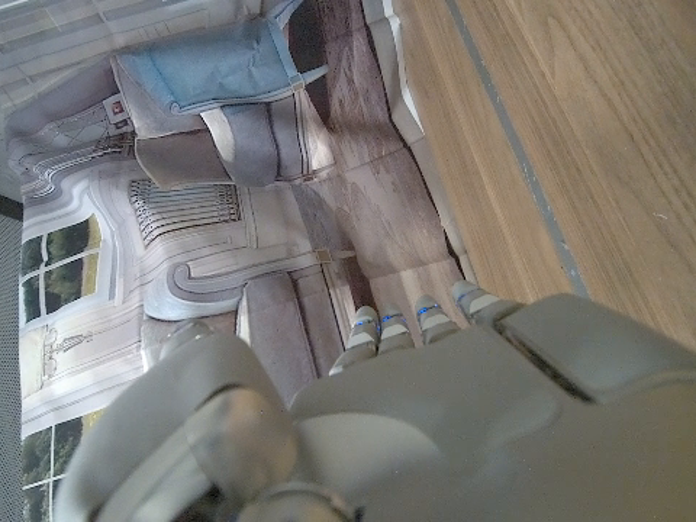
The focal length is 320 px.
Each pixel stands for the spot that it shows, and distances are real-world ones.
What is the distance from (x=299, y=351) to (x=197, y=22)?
2.452 ft

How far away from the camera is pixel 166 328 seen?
19.47 inches

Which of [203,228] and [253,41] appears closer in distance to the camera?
[203,228]

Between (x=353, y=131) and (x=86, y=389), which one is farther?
(x=353, y=131)

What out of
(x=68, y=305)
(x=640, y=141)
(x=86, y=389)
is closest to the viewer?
(x=640, y=141)

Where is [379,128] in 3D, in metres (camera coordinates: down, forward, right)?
(-0.246, 0.666, 0.062)

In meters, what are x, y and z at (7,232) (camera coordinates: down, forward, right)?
(-0.099, 1.188, -1.310)

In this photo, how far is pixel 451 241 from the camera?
576 mm

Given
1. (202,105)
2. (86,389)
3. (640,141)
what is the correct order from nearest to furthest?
(640,141)
(86,389)
(202,105)

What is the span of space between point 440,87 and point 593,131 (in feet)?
1.016

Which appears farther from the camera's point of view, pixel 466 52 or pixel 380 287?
pixel 380 287

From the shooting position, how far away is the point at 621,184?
8.60 inches

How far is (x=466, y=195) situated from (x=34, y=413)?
2.603 feet

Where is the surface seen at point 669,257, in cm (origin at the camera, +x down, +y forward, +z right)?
(-0.1, 19.8, 18.9)

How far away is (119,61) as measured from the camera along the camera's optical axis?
0.675 m

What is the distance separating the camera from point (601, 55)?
0.690 ft

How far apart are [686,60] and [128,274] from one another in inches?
27.03

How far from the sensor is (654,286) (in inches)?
8.38

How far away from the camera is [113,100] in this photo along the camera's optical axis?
0.693m

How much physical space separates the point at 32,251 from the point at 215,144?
414 mm

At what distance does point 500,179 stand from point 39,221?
2.815ft

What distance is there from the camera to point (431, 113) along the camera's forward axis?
564 millimetres

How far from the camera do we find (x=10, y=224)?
1.209 meters
